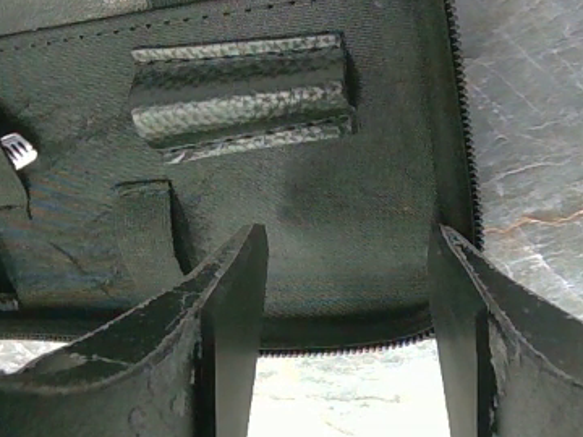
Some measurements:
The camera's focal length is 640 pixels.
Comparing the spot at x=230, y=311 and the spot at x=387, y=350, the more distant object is the spot at x=387, y=350.
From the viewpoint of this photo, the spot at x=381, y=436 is 0.192 m away.
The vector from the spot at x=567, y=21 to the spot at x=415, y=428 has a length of 0.121 m.
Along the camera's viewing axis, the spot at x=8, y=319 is 0.205 m out.
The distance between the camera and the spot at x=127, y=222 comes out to 0.176 m.
